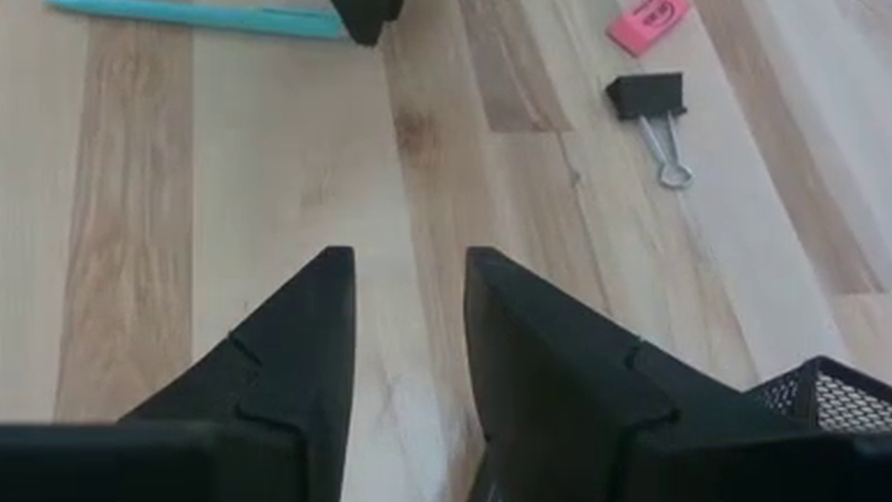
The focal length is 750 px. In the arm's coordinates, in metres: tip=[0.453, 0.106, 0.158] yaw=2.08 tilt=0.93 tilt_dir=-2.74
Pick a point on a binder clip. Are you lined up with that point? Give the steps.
Binder clip: pixel (646, 95)
Spot straight below the gripper: (303, 466)
Gap right in the picture ≈ 0.155 m
Gap up in the picture ≈ 0.163 m
Picture right, in the arm's axes = (cos(yaw), sin(yaw)) = (cos(2.08), sin(2.08)) = (-0.487, 0.873)
Picture up, in the arm's axes = (-sin(yaw), cos(yaw)) = (-0.873, -0.487)
Move = gap right × picture right + gap up × picture up = 0.155 × (-0.487, 0.873) + 0.163 × (-0.873, -0.487) = (-0.218, 0.056) m
New position = tip + move = (0.453, 0.106) + (-0.218, 0.056) = (0.235, 0.162) m
Length of the move = √((-0.218)² + 0.056²) = 0.225 m
Lined up (within 0.02 m)? 0.225 ≥ 0.02, so no
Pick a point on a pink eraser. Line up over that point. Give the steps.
Pink eraser: pixel (655, 14)
Spot straight below the gripper: (303, 466)
Gap right in the picture ≈ 0.174 m
Gap up in the picture ≈ 0.218 m
Picture right, in the arm's axes = (cos(yaw), sin(yaw)) = (cos(2.08), sin(2.08)) = (-0.487, 0.873)
Picture up, in the arm's axes = (-sin(yaw), cos(yaw)) = (-0.873, -0.487)
Move = gap right × picture right + gap up × picture up = 0.174 × (-0.487, 0.873) + 0.218 × (-0.873, -0.487) = (-0.275, 0.046) m
New position = tip + move = (0.453, 0.106) + (-0.275, 0.046) = (0.178, 0.152) m
Length of the move = √((-0.275)² + 0.046²) = 0.279 m
Lined up already (within 0.02 m)? 0.279 ≥ 0.02, so no
